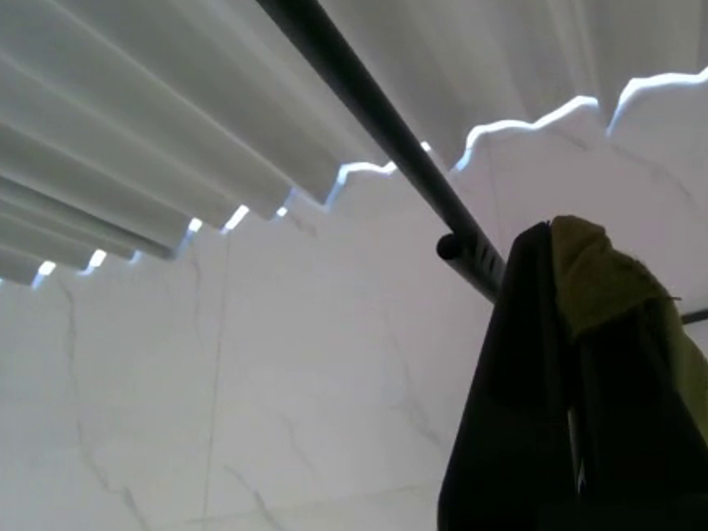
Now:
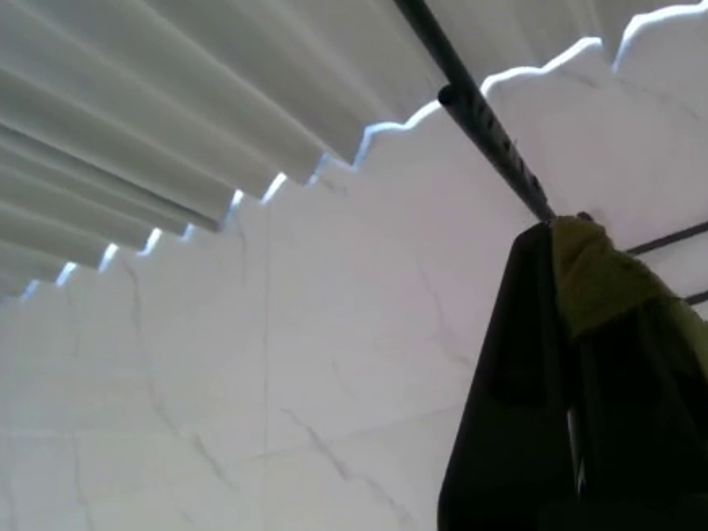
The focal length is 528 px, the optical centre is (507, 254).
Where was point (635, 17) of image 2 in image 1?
[632, 80]
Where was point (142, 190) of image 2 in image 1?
[87, 214]
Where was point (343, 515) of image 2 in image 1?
out of view
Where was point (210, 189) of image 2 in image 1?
[164, 216]
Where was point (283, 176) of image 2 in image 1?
[246, 208]
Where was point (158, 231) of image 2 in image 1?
[102, 253]
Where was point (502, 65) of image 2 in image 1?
[492, 117]
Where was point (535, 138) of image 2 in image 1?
[520, 198]
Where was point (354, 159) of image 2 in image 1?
[326, 199]
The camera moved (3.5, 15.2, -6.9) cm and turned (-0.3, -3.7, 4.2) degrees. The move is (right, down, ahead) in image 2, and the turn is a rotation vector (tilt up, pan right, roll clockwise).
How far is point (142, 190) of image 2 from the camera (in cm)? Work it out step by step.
Match in image 1: (87, 214)
Lens distortion: too large to triangulate
Estimated depth ≈ 150.8 cm
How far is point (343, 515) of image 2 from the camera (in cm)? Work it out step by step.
Match in image 1: out of view, so can't triangulate
Estimated depth ≈ 120.1 cm
